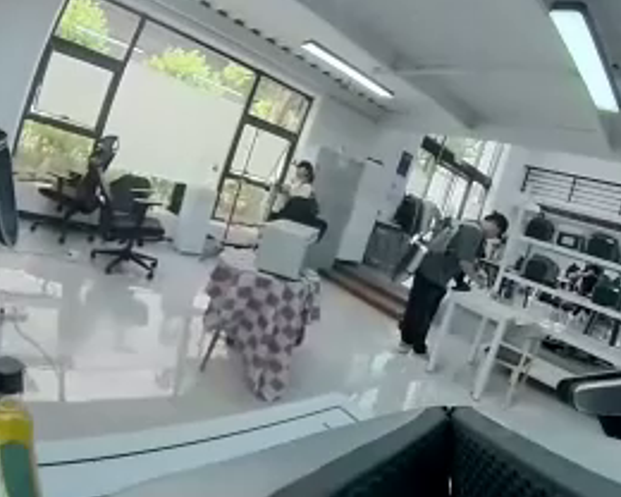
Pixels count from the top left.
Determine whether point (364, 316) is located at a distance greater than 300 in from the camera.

nope

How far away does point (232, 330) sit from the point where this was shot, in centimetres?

I'd say 224.1 cm.

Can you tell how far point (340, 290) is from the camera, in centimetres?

Close to 541.8 cm.

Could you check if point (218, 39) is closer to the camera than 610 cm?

yep

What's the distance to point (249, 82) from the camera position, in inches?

209.4 in from the camera.

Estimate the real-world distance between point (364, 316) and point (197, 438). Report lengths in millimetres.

4015 mm

